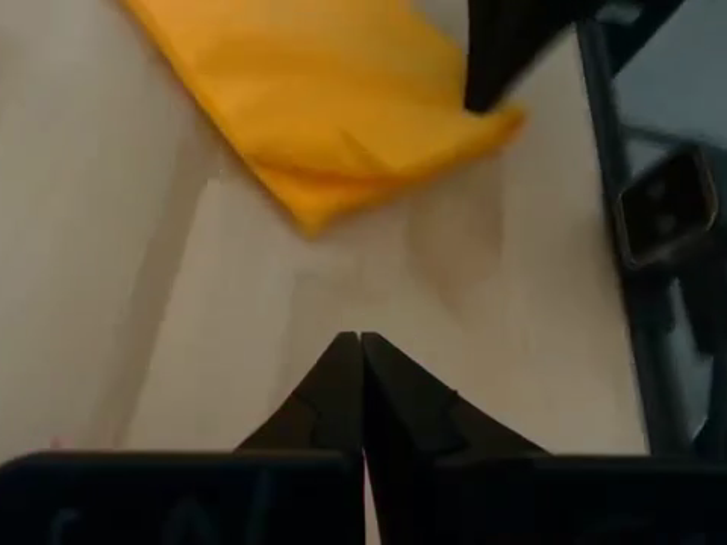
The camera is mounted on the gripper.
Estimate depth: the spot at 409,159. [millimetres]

255 millimetres.

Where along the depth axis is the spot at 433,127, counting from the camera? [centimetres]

27 centimetres.

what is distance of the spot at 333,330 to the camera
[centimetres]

20 centimetres.

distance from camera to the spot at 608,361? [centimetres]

23 centimetres.

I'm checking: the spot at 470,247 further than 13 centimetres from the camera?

Yes.

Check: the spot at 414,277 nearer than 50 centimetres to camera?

Yes.

